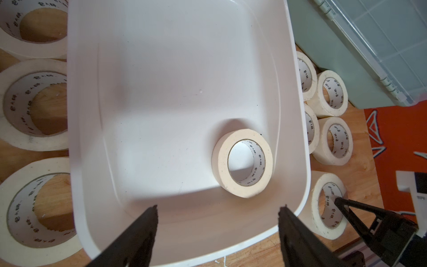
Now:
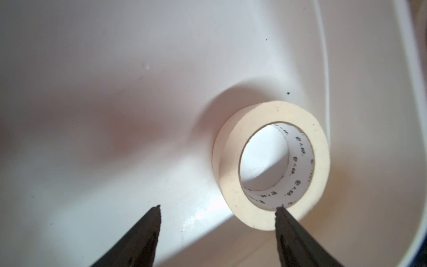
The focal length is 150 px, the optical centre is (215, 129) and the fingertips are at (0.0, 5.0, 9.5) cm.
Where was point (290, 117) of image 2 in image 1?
[259, 141]
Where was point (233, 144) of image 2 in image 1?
[227, 143]
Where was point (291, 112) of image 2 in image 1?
[259, 139]
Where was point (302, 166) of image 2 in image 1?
[258, 171]
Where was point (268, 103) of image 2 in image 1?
[250, 129]
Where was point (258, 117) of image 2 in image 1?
[243, 134]
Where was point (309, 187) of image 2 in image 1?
[258, 181]
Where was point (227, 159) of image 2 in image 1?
[222, 151]
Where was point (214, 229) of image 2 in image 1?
[201, 191]
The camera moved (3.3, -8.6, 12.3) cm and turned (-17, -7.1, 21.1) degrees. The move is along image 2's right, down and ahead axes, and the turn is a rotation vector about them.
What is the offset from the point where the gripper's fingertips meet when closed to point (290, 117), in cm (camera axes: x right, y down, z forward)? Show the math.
In image 1: (259, 141)
Lens distortion: small
Without the rotation = (259, 141) rotated by (17, 7.1, -21.1) degrees = (275, 74)
Disparity in y = 74 - 117 = -43 px
Pixels from centre = 74 - 129 = -55 px
Depth = (focal length · move down - pixels from centre · move ahead) / disparity = (150 · (-8.6) - (-55) · 12.3) / (-43) = (-1290 - (-676.5)) / (-43) = -613.5 / (-43) = 14.3 cm
Right of the camera ≈ 7.2 cm
Down from the camera ≈ -1.0 cm
Offset = (right, down, depth) - fingertips = (7.2, -1.0, 14.3) - (0.0, 5.0, 9.5) = (7.2, -6.0, 4.8) cm
Between the fingers? no
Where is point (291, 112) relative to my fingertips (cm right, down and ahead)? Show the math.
In image 1: (259, 139)
Lens distortion: small
Without the rotation = (259, 139) rotated by (17, 7.1, -21.1) degrees = (274, 72)
Disparity in y = 72 - 112 = -40 px
Pixels from centre = 72 - 129 = -57 px
Depth = (focal length · move down - pixels from centre · move ahead) / disparity = (150 · (-8.6) - (-57) · 12.3) / (-40) = (-1290 - (-701.1)) / (-40) = -588.9 / (-40) = 14.7 cm
Right of the camera ≈ 7.4 cm
Down from the camera ≈ -1.5 cm
Offset = (right, down, depth) - fingertips = (7.4, -1.5, 14.7) - (0.0, 5.0, 9.5) = (7.4, -6.5, 5.2) cm
Between the fingers? no
